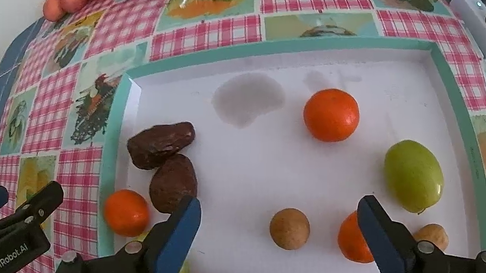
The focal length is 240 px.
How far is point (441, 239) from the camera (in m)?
0.124
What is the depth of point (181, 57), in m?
0.183
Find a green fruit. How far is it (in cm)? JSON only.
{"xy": [412, 170], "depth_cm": 13.3}
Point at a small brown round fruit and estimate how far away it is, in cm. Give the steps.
Location: (290, 229)
Endpoints: (269, 229), (310, 229)
Apparent size = 310 - 269 = 41 px
Physical size: about 2.5 cm
Distance from the camera = focal length * physical size / apparent size = 240 * 2.5 / 41 = 14.6 cm
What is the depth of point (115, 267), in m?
0.057
